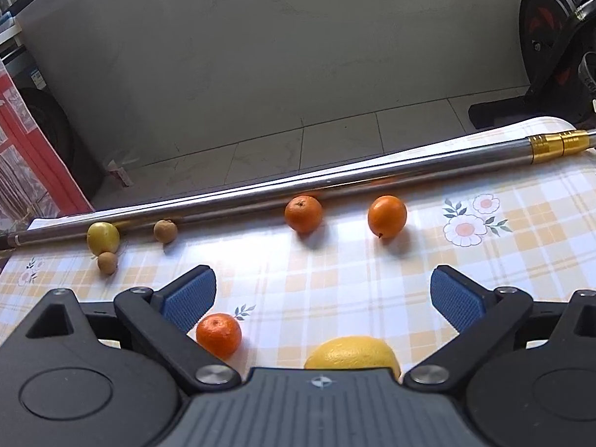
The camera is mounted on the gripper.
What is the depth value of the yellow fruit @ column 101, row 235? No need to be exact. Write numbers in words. forty centimetres
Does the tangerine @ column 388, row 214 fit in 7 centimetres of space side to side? yes
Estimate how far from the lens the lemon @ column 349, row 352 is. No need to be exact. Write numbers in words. twenty centimetres
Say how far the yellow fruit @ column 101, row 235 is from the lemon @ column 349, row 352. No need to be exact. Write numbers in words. thirty-five centimetres
